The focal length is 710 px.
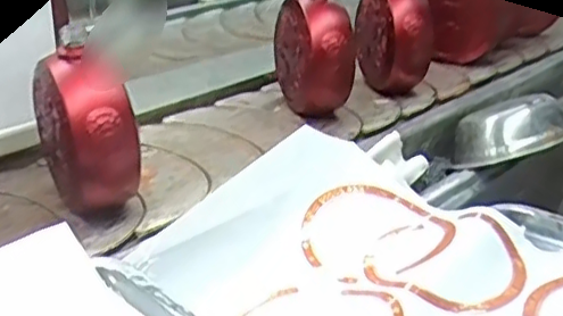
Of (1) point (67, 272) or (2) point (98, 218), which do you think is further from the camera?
(2) point (98, 218)

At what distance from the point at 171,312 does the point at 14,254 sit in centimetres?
12.9

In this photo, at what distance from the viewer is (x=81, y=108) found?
0.578 meters

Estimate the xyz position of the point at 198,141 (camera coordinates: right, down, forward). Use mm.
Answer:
(-91, -18, 786)

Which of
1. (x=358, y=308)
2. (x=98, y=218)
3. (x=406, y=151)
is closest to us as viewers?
(x=358, y=308)

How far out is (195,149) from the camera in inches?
30.31

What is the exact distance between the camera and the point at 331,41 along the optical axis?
781 mm

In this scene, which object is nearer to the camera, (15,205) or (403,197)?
(15,205)

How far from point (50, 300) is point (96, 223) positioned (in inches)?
6.03

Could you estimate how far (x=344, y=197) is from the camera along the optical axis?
689 mm

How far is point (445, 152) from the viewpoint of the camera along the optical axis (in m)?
0.871

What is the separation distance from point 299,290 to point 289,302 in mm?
17

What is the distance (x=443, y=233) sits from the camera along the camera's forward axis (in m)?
0.633

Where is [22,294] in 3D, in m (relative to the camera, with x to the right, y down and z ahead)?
(-0.178, 0.094, 0.491)

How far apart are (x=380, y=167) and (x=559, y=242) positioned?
0.192 m

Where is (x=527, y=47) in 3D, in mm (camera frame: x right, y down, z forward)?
(401, -181, 1153)

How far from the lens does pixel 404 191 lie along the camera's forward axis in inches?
28.67

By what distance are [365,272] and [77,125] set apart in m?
0.269

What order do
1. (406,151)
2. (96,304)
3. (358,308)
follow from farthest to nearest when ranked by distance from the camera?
(406,151) > (358,308) > (96,304)

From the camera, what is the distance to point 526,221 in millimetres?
652

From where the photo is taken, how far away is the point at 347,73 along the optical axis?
2.644 ft

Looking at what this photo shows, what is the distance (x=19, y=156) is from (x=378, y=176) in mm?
373

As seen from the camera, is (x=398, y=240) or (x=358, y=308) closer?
(x=358, y=308)
